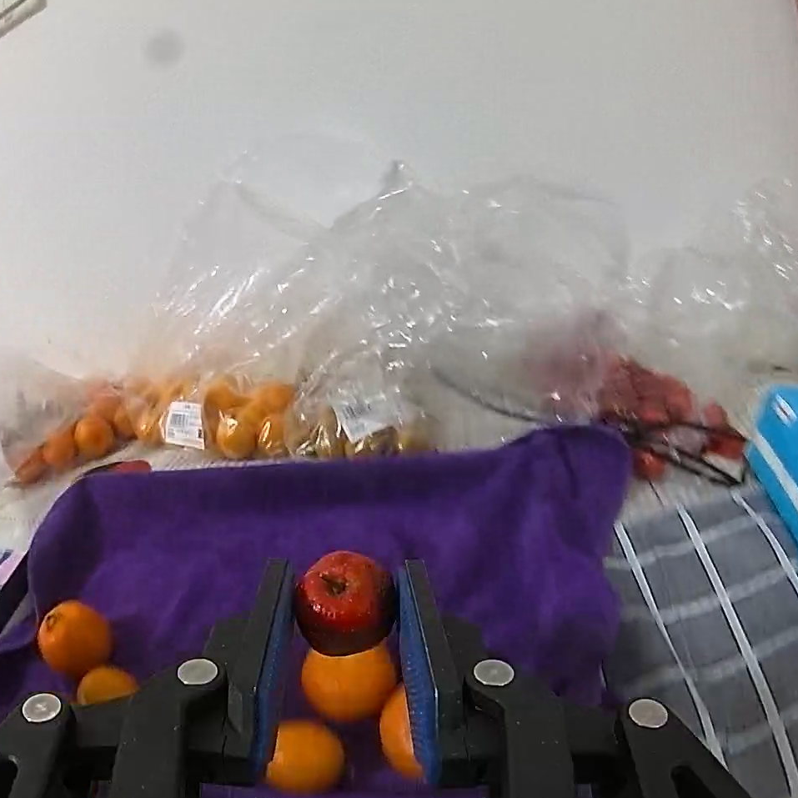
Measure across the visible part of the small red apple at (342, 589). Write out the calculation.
True span ~ 2.4 cm
Opposite edges: (338, 551), (349, 654)
Span in the image = sqrt((349 - 338)**2 + (654 - 551)**2) = 104 px
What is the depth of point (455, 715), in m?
0.07
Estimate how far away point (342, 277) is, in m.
0.38
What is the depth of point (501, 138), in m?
0.35
